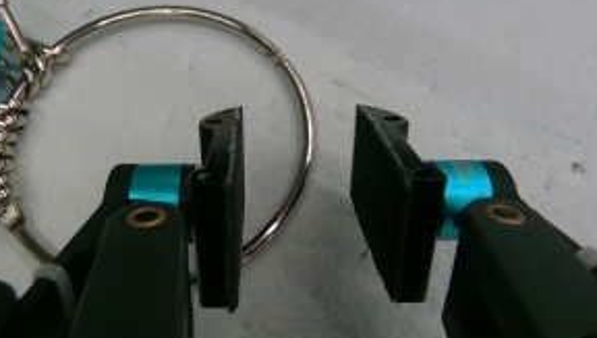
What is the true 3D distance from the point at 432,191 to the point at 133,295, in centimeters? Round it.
5 cm
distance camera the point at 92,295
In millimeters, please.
About 53 mm.
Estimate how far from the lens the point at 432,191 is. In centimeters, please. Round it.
Maybe 7 cm.
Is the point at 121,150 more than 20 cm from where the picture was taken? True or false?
false
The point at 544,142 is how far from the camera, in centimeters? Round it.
I'd estimate 12 cm.
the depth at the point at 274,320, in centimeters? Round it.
Estimated at 10 cm.
